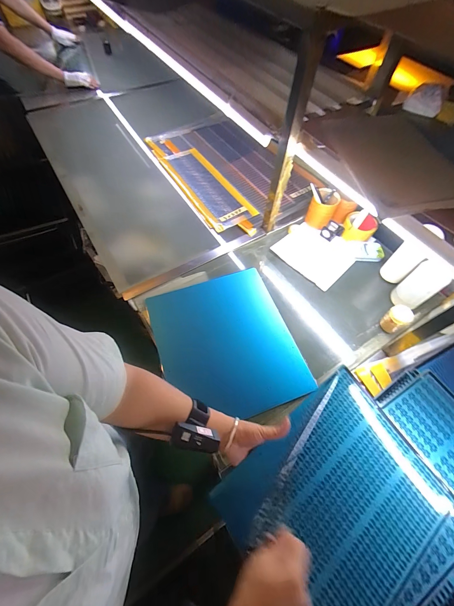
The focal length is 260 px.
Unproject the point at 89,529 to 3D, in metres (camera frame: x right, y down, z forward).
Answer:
(-0.114, 0.188, 0.219)

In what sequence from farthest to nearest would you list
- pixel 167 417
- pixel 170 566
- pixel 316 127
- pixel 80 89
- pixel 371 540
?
1. pixel 80 89
2. pixel 170 566
3. pixel 316 127
4. pixel 371 540
5. pixel 167 417

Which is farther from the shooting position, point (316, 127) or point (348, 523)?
point (316, 127)

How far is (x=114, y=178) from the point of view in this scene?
1.18 m

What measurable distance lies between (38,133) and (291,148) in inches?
40.92

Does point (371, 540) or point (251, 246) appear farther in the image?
point (251, 246)

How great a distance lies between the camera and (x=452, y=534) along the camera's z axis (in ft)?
1.63

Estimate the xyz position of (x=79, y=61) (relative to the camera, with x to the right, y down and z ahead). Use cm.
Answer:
(-78.2, -127.6, 139.5)

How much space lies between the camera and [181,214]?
3.491ft

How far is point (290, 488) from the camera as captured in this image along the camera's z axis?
47.7 cm

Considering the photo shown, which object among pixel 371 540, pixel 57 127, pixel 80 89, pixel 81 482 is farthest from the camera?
pixel 80 89

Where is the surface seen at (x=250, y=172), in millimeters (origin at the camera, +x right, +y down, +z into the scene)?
(99, -539, 1092)

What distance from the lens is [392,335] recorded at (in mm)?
710

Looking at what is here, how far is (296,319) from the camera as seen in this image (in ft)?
2.42

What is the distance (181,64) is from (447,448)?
4.160 feet

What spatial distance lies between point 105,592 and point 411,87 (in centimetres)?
212.6

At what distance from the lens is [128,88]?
1272 millimetres

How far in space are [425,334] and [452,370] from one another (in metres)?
0.22

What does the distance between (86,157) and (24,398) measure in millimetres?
1258

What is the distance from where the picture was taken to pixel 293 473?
1.595 ft

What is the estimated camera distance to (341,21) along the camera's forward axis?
0.48 metres

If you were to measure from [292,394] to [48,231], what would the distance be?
3.668ft

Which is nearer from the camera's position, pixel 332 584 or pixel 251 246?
pixel 332 584
